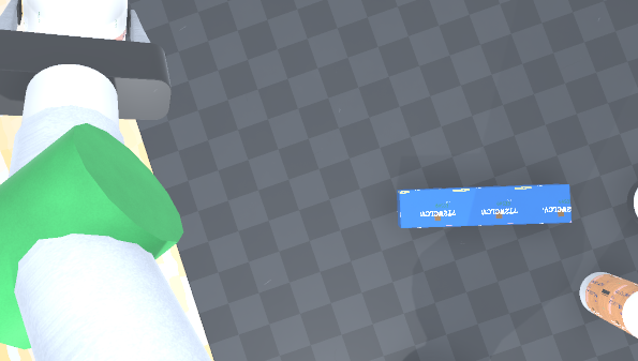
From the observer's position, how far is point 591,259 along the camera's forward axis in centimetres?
63.0

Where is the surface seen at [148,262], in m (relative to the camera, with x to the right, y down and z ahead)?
(-0.077, 0.037, 0.241)

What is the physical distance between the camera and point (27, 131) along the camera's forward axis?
0.288 metres

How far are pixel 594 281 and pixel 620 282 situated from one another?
38 mm

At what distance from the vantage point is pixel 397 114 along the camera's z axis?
0.641 meters

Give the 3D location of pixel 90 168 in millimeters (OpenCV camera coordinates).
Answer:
(-103, -6, 237)

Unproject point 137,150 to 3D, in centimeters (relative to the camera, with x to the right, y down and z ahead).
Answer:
(-52.9, -8.9, 153.1)

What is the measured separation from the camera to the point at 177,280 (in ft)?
5.007

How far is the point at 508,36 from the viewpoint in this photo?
633 mm

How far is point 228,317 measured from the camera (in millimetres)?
655

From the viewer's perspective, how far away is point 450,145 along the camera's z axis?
638 millimetres

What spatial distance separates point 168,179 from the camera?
25.91 inches

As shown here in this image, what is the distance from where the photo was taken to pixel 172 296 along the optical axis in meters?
0.237
